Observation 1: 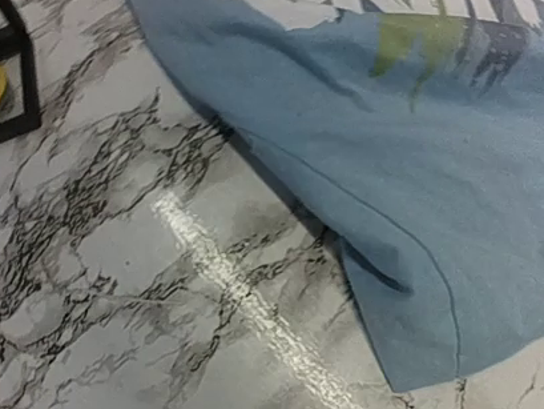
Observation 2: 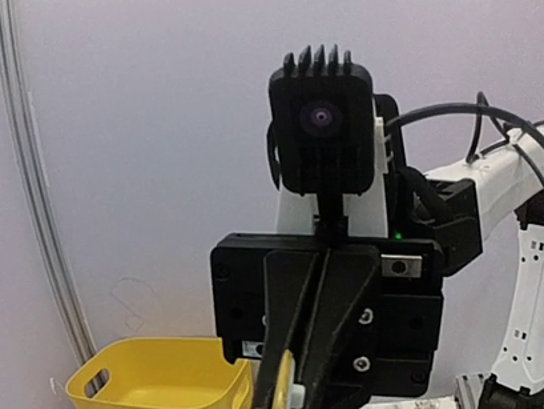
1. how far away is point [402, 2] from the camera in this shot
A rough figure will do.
About 59 cm.
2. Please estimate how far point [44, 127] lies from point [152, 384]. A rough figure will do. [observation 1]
approx 15 cm
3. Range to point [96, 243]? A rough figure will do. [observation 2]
Close to 80 cm.
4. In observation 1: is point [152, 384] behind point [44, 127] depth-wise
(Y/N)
N
